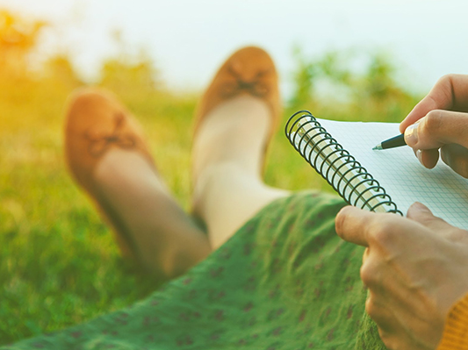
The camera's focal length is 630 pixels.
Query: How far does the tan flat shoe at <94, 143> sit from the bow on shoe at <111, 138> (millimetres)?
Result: 25 mm
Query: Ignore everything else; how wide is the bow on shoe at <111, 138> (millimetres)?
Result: 55 mm
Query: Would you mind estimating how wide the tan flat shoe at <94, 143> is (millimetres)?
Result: 95 mm
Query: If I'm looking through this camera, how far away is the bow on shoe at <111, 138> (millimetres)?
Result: 780 mm
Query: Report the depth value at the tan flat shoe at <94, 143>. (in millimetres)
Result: 760 mm
